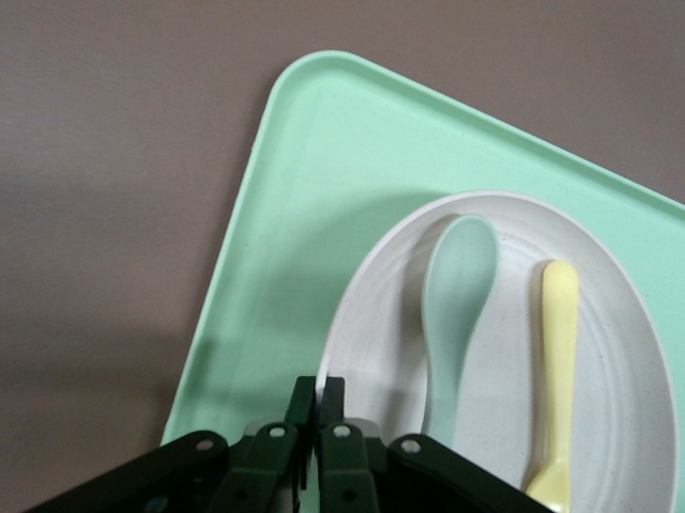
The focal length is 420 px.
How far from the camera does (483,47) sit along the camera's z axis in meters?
0.232

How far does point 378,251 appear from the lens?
0.185 meters

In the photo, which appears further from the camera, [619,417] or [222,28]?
[619,417]

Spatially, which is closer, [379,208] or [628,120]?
[379,208]

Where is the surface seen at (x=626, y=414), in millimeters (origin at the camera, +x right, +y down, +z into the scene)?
(151, 83, 222)

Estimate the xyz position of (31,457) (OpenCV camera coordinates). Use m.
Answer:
(-0.142, 0.089, 0.187)

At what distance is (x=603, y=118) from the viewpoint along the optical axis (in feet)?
0.840

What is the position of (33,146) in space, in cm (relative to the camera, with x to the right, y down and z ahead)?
(-13.6, -5.0, 18.0)

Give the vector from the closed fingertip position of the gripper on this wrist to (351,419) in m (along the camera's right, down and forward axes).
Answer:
(0.012, -0.011, -0.030)

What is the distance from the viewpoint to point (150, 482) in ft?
0.320

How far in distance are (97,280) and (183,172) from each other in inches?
2.50

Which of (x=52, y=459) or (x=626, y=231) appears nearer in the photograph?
(x=52, y=459)

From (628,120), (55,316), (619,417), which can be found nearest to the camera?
(55,316)

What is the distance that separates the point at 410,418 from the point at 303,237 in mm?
102

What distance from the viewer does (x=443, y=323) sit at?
0.196 meters

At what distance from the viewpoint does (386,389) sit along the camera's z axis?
0.195 meters

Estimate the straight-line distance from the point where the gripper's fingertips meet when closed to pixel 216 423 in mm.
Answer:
70

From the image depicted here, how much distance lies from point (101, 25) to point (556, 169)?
24.7 centimetres

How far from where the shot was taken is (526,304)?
0.714 feet

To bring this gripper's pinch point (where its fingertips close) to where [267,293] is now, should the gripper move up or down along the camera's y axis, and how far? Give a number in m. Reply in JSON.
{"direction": "up", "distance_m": 0.046}

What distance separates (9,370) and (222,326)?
0.304 ft

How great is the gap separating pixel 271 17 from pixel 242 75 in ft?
0.106

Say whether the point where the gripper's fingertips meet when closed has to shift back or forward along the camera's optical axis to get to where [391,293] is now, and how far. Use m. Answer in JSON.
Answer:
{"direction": "forward", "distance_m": 0.034}

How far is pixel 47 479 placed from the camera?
18.9cm

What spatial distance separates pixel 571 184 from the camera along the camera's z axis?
25.0 centimetres

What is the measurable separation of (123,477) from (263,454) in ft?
0.110

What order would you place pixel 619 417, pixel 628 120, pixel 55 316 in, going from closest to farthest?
pixel 55 316, pixel 619 417, pixel 628 120
